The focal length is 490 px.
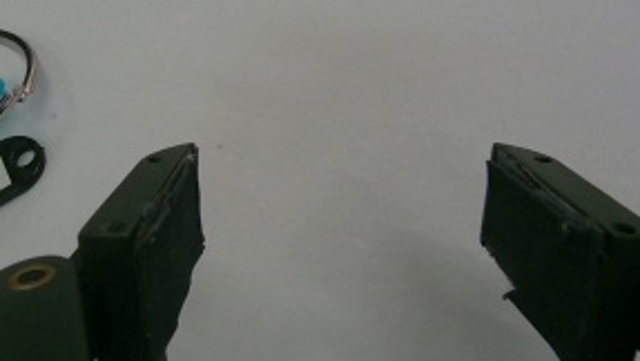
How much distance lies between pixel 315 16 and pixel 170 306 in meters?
0.12

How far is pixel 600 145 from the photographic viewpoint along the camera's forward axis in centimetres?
14.3

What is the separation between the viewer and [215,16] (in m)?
0.17

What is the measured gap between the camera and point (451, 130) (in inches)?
5.82

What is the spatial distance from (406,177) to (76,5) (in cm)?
14.5

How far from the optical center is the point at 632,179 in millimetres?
138

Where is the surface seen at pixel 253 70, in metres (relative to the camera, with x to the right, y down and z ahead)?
(-0.023, -0.038, 0.163)

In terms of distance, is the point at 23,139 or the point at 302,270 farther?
the point at 23,139

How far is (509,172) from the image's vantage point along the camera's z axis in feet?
0.29

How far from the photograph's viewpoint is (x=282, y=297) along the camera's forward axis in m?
0.13

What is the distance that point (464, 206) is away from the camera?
13.7 cm

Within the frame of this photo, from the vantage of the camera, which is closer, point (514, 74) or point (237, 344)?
point (237, 344)

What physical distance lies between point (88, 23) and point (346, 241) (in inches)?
5.15

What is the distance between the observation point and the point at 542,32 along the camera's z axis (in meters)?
0.16

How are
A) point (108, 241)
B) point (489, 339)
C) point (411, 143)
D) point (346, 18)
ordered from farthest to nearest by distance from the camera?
point (346, 18) > point (411, 143) > point (489, 339) > point (108, 241)

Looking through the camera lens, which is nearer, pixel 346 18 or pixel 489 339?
pixel 489 339

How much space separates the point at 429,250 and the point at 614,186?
55 millimetres

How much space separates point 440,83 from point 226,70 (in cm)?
7.2

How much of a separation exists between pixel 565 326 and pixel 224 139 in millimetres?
107

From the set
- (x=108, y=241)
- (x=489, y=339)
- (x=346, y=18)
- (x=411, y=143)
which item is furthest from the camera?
(x=346, y=18)

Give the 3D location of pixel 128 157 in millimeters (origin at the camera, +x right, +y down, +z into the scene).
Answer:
(-61, -7, 151)

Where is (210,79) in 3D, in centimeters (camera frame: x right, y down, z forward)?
(-3.7, -3.5, 16.3)

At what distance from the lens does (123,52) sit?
171 millimetres
